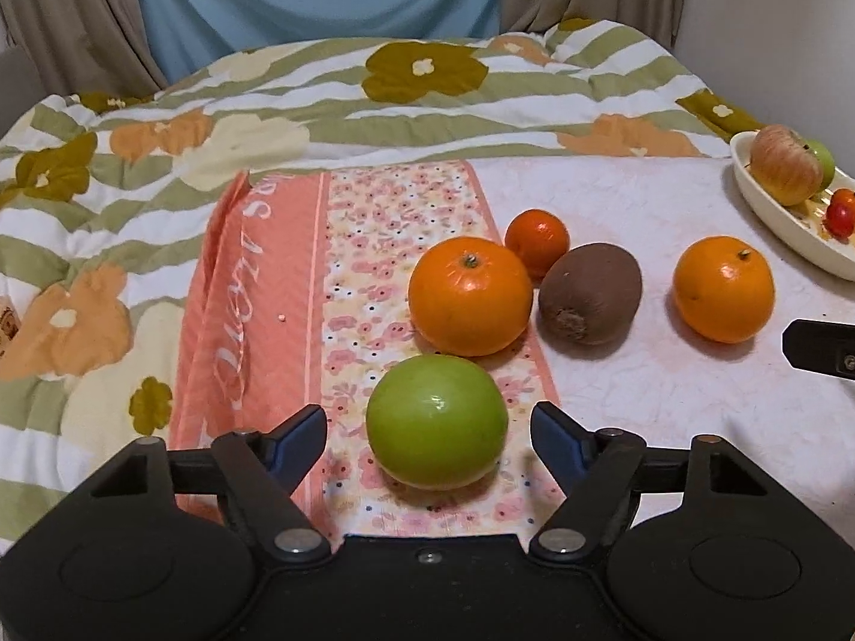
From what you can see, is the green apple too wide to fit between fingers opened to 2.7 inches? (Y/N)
N
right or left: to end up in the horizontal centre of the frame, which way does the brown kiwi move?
left
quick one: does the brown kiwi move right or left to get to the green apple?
left
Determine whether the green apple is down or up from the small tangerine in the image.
down
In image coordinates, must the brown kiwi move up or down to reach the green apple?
down
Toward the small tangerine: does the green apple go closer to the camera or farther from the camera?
farther
